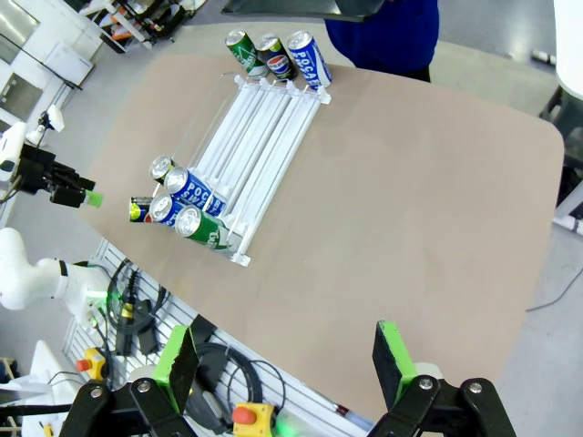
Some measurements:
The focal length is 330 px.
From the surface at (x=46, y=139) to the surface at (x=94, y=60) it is 1.14 m.
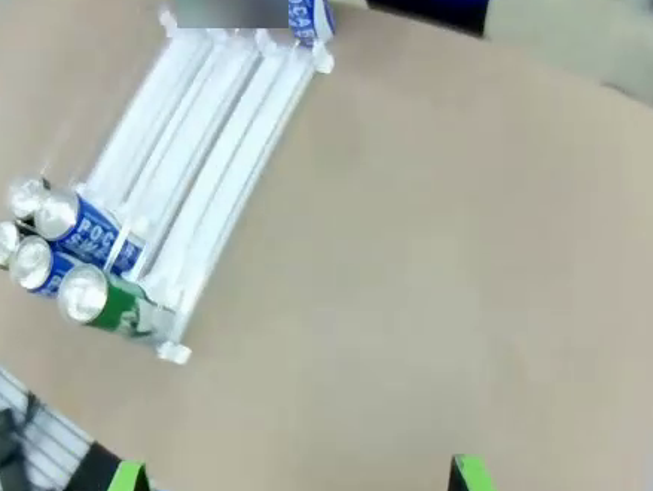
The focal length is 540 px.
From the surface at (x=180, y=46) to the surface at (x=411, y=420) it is 0.53 m.
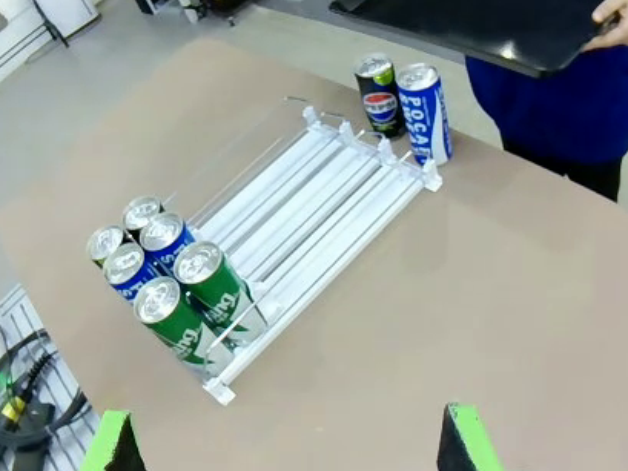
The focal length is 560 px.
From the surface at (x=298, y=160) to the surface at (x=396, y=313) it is 0.29 m.
